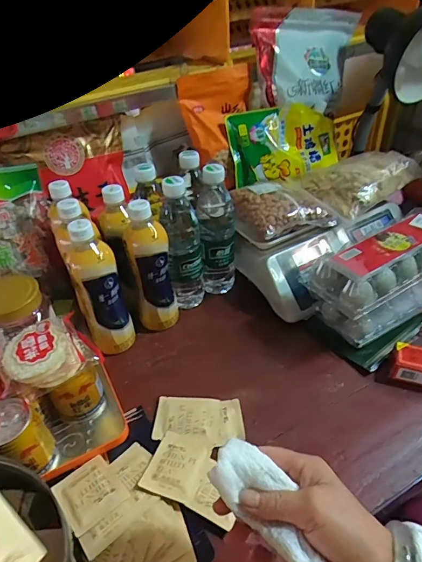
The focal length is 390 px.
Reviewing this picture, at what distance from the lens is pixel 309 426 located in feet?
1.524

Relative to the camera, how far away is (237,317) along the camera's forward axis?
0.610m

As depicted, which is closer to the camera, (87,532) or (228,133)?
(87,532)

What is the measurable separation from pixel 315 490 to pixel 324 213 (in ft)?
1.338

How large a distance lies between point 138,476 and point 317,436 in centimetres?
20.9

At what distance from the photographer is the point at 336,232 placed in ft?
2.001

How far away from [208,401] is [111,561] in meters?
0.198

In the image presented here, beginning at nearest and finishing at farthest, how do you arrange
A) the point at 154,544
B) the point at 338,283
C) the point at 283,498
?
1. the point at 283,498
2. the point at 154,544
3. the point at 338,283

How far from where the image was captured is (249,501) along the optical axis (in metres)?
0.280

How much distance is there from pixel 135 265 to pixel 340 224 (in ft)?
1.041

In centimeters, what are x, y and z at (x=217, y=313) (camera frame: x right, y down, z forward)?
(1.0, 5.2, 62.1)

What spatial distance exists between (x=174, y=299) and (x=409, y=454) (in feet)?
1.191

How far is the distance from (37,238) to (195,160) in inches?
10.72

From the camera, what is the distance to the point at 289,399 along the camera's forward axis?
1.626ft

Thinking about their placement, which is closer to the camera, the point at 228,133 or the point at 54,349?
the point at 54,349

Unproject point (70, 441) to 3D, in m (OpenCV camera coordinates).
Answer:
(-0.173, 0.198, 0.471)

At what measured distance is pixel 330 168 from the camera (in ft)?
2.200

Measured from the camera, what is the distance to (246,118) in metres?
0.680

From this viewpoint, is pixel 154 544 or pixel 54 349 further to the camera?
pixel 54 349

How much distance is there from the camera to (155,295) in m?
0.559

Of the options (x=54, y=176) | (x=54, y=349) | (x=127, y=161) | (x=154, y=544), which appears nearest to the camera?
(x=154, y=544)

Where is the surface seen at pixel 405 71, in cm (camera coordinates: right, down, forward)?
(30.2, -32.6, 62.6)

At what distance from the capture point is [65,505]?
15.59 inches
